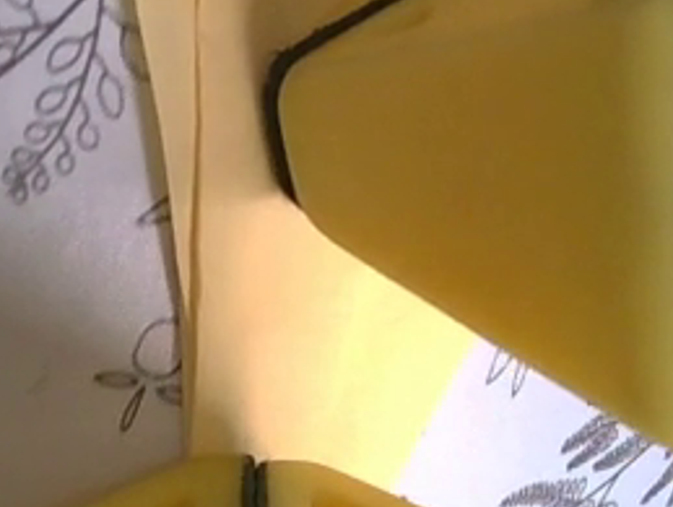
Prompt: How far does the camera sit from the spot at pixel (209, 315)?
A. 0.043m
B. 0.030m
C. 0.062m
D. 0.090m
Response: D

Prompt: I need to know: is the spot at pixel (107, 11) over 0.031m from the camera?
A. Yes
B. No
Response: A

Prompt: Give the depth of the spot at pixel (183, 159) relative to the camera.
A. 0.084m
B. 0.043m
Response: A

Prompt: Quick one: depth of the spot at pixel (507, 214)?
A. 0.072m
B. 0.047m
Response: A

